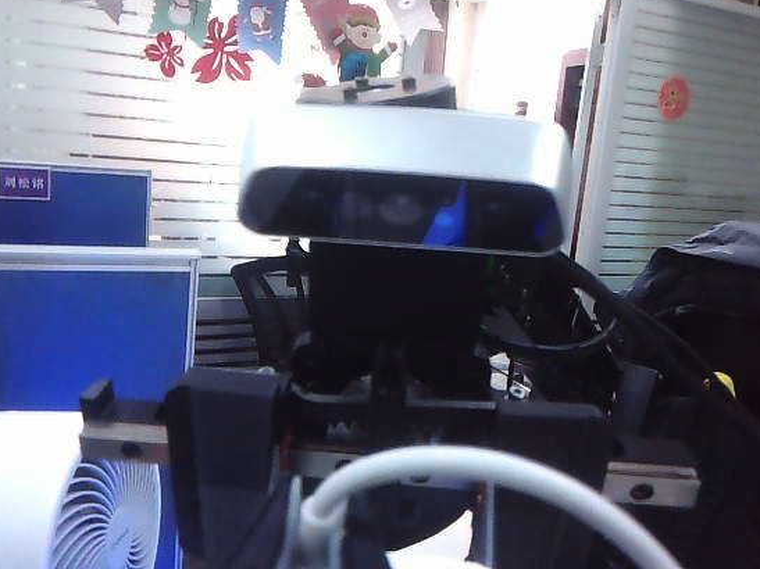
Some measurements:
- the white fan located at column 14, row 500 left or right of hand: Left.
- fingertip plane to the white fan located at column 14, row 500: 8.5 inches.
